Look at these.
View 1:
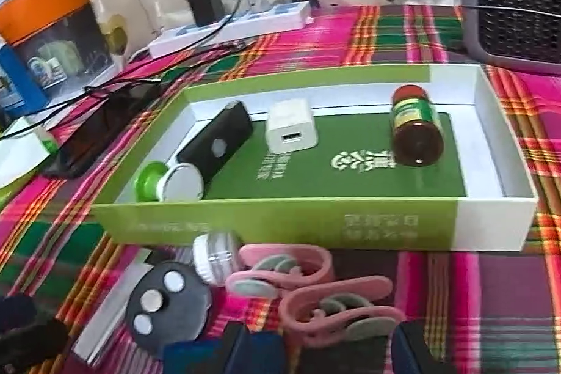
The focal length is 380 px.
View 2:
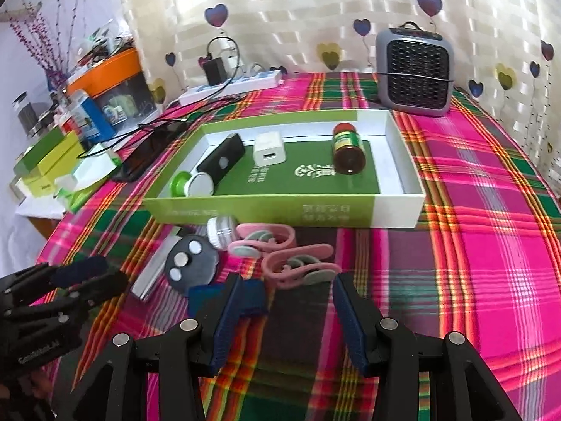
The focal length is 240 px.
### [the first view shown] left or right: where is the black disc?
Left

